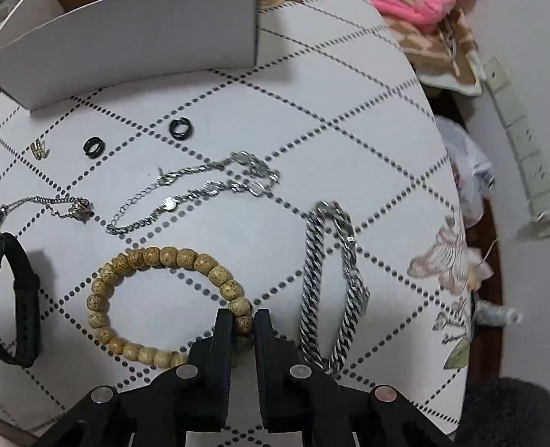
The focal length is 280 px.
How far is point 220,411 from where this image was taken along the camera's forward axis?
6.3 cm

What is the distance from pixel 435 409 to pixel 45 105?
343mm

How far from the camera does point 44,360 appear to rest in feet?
0.343

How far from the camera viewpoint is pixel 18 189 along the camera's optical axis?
0.408 ft

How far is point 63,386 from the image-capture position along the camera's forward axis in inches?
4.05

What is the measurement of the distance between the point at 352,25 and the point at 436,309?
0.216 metres

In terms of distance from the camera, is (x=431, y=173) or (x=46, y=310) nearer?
(x=46, y=310)

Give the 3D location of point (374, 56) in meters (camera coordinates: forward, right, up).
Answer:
(0.171, 0.078, 0.126)

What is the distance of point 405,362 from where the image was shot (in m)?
0.126

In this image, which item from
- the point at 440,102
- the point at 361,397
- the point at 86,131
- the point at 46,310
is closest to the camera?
the point at 361,397

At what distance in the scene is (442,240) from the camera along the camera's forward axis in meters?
0.143

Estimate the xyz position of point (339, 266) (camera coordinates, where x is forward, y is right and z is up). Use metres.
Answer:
(0.134, 0.032, -0.021)

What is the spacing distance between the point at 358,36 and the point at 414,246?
0.163 m

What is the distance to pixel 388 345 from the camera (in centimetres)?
12.8

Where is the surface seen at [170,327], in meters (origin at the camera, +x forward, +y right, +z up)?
(0.120, -0.050, -0.050)

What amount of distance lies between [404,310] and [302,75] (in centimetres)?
15.1

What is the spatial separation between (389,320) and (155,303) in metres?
0.120

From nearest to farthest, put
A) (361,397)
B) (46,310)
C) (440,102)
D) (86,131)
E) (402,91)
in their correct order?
1. (361,397)
2. (46,310)
3. (86,131)
4. (402,91)
5. (440,102)

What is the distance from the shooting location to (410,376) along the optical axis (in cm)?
12.5

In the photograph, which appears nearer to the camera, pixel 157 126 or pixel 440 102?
pixel 157 126

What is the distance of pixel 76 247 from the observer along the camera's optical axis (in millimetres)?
122

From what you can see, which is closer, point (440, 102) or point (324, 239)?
point (324, 239)

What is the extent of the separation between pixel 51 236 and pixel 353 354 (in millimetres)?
180
